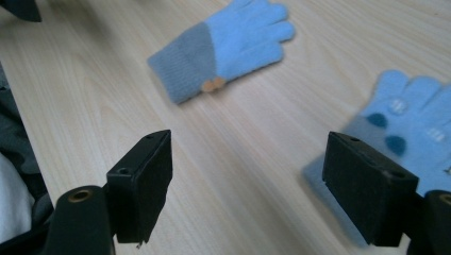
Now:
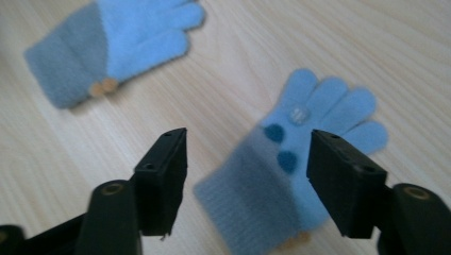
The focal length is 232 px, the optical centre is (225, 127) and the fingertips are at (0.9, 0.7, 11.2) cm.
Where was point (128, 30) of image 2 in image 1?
[232, 41]
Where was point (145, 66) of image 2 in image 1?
[247, 68]
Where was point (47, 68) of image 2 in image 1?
[168, 69]
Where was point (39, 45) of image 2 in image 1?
[161, 52]
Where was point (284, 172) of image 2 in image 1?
[395, 154]
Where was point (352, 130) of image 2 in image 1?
out of view
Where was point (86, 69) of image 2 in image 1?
[199, 70]
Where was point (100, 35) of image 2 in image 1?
[208, 45]
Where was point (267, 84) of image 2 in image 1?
[358, 83]
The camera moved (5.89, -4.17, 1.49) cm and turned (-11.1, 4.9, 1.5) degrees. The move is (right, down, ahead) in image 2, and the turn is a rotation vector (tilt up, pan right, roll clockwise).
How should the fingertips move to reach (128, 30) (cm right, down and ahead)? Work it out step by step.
In image 1: (232, 41)
Lens distortion: small
Without the rotation = (232, 41) rotated by (11.1, -4.9, -1.5) degrees = (209, -15)
Disparity in x = 209 - 128 = 81 px
Pixels from centre = 209 - 225 = -16 px
Depth = (focal length * move right - pixels from centre * move ahead) / disparity = (232 * 5.89 - (-16) * 1.49) / 81 = (1366.48 - (-23.84)) / 81 = 1390.32 / 81 = 17.2 cm
Right of the camera: about -7.3 cm
Down from the camera: about -7.3 cm
From the fingertips = (right, down, depth) - fingertips = (-7.3, -7.3, 17.2) - (0.9, 0.7, 11.2) = (-8.2, -8.0, 6.0) cm
Between the fingers? no
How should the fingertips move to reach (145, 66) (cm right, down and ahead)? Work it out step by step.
In image 1: (247, 68)
Lens distortion: small
Without the rotation = (247, 68) rotated by (11.1, -4.9, -1.5) degrees = (226, 17)
Disparity in x = 226 - 145 = 81 px
Pixels from centre = 226 - 225 = 1 px
Depth = (focal length * move right - pixels from centre * move ahead) / disparity = (232 * 5.89 - 1 * 1.49) / 81 = (1366.48 - 1.49) / 81 = 1364.99 / 81 = 16.9 cm
Right of the camera = (x - centre x) * depth / focal length = (145 - 225) * 16.9 / 232 = -5.8 cm
Down from the camera = (y - centre y) * depth / focal length = (66 - 127) * 16.9 / 232 = -4.4 cm
From the fingertips = (right, down, depth) - fingertips = (-5.8, -4.4, 16.9) - (0.9, 0.7, 11.2) = (-6.7, -5.1, 5.7) cm
Between the fingers? no
